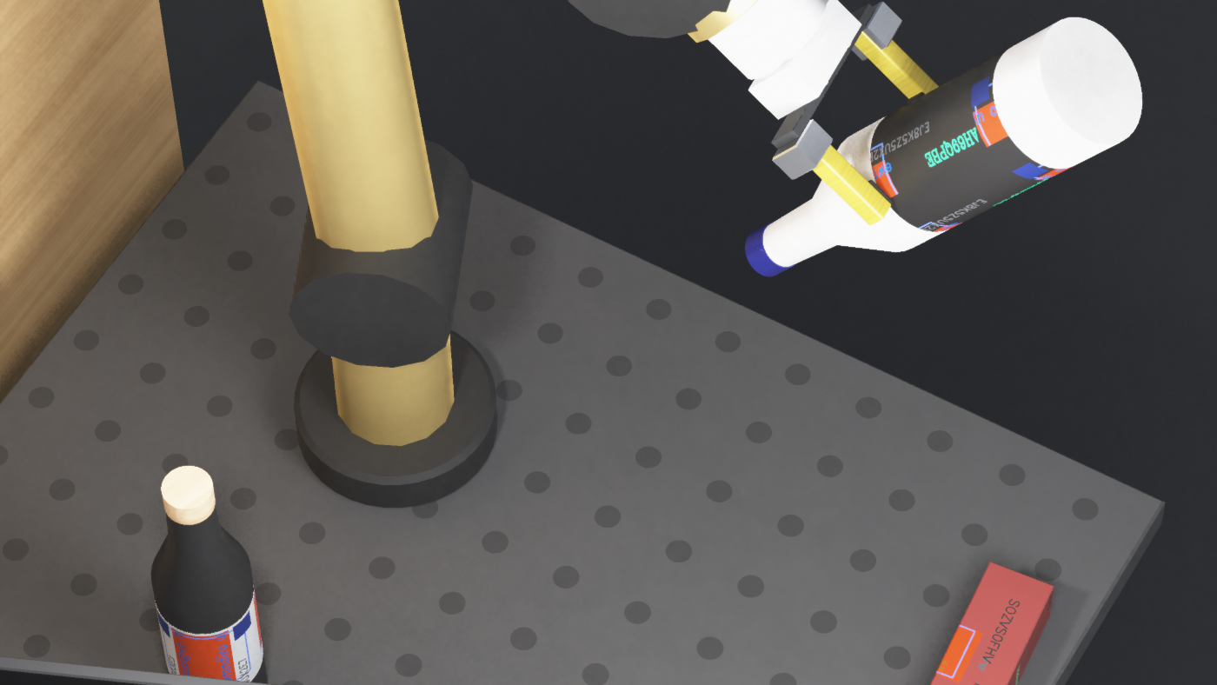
Please compare the point at (868, 1) and the bottle at (971, 144) and say which is nearer to the camera. Tell me briefly. The bottle at (971, 144) is in front.
Camera distance of the point at (1083, 403)? Tell me briefly. Approximately 12.2 ft.
Is the point at (957, 265) at less than 7.5 ft from the camera? No
How far is the point at (394, 287) from me, looking through this camera? Tell me briefly. Somewhere near 8.4 ft.
Between the point at (394, 287) and the point at (868, 1), how far is it? Tell me briefly. Best guess: 4.9 ft.
is the point at (205, 564) nearer to camera compared to the point at (142, 83) Yes
